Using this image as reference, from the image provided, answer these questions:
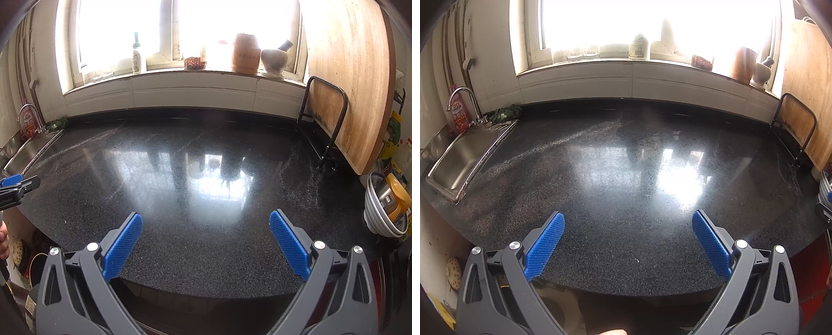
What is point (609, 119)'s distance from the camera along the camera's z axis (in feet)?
1.539

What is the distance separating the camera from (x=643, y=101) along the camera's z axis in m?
0.498

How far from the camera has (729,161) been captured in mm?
348

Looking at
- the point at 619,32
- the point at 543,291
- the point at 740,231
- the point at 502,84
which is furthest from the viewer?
the point at 502,84

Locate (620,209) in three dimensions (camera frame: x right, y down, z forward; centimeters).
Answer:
(-1.0, 7.1, 25.5)

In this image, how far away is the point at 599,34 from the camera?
0.407m

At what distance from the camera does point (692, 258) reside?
192mm

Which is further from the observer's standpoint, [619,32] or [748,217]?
[619,32]

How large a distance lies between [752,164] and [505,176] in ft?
2.105

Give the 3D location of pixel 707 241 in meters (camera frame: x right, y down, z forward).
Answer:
(0.050, 0.046, 0.080)

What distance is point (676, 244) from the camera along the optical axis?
8.33 inches

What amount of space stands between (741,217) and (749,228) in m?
0.028

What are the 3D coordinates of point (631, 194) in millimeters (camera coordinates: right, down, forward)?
(8, 48, 279)

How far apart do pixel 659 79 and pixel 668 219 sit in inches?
16.74

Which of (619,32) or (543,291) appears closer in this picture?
(543,291)

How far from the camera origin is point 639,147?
1.232 feet

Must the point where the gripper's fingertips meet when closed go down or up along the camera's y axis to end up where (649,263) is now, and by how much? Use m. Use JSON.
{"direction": "down", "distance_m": 0.101}

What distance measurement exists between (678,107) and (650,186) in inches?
13.60

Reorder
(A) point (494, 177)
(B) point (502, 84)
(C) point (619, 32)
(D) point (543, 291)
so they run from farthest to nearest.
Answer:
(B) point (502, 84), (C) point (619, 32), (A) point (494, 177), (D) point (543, 291)

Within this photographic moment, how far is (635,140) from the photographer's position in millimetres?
392

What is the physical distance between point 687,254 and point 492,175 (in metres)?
0.462

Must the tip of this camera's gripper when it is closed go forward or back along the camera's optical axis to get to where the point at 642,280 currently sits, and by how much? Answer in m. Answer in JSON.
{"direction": "forward", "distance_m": 0.044}

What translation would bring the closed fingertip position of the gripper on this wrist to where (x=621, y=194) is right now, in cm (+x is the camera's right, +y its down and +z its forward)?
(-0.9, 1.4, 14.7)

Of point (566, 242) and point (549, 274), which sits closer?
point (549, 274)

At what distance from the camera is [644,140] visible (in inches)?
15.47

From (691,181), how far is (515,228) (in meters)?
0.347

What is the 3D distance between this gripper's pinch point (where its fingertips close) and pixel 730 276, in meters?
0.097
